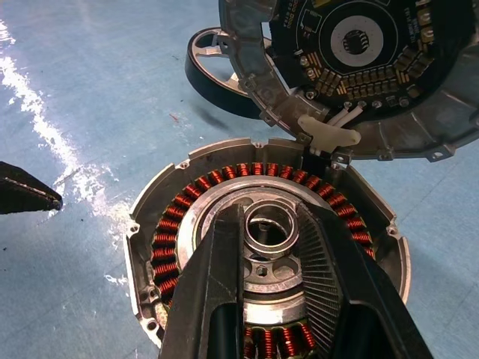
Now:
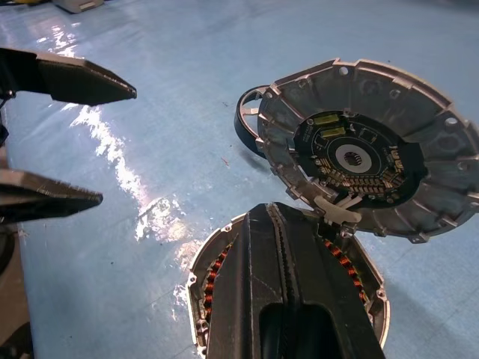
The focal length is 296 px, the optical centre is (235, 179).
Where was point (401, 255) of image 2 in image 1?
[394, 200]
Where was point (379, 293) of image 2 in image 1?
[389, 230]
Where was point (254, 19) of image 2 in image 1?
out of view
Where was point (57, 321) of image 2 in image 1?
out of view
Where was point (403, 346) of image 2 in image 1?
[410, 302]
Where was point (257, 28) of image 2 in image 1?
out of view
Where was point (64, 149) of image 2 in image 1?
out of view
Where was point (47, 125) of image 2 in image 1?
out of view
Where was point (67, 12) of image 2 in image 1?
out of view
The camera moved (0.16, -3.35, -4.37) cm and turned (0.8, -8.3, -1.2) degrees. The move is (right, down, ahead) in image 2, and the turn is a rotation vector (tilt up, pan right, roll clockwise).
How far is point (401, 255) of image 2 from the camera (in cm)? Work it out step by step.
Same point in image 1: (394, 200)
Lens distortion: small
With the camera's turn undone = (394, 200) rotated by (-0.8, 8.3, 1.2) degrees = (454, 211)
Parallax in x = 454 - 401 = 53 px
Pixels from centre = 454 - 235 = 219 px
Depth = (focal length * move right - pixels from centre * move ahead) / parallax = (296 * 0.16 - 219 * (-4.37)) / 53 = (47.36 - (-957.03)) / 53 = 1004.39 / 53 = 19.0 cm
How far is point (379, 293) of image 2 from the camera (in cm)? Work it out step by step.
Same point in image 1: (389, 230)
Lens distortion: small
With the camera's turn undone = (389, 230) rotated by (-0.8, 8.3, 1.2) degrees = (448, 243)
Parallax in x = 448 - 379 = 69 px
Pixels from centre = 448 - 235 = 213 px
Depth = (focal length * move right - pixels from centre * move ahead) / parallax = (296 * 0.16 - 213 * (-4.37)) / 69 = (47.36 - (-930.81)) / 69 = 978.17 / 69 = 14.2 cm
